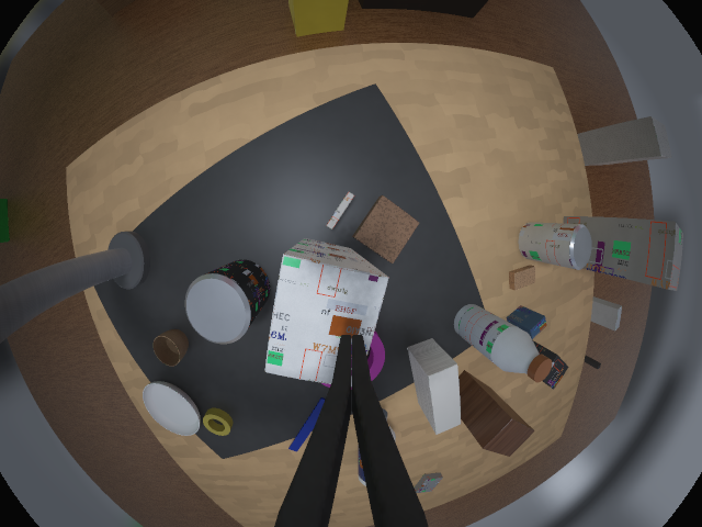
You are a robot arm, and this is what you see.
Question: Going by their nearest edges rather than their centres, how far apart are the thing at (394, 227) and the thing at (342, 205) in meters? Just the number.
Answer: 0.028

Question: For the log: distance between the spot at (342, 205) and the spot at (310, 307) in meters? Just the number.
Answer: 0.187

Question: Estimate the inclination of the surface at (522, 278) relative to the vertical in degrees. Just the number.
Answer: 89

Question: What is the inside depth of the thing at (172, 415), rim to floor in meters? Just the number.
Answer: 0.019

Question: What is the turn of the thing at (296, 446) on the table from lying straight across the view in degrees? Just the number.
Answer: 62

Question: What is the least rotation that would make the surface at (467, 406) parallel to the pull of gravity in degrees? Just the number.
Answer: 0

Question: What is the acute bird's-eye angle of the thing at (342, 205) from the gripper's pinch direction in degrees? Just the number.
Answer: 57

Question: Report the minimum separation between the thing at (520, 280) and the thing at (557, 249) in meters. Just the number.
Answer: 0.011

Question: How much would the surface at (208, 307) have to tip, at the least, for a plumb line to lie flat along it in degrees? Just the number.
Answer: 90

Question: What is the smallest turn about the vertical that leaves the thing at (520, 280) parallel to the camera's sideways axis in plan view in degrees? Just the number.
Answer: 11

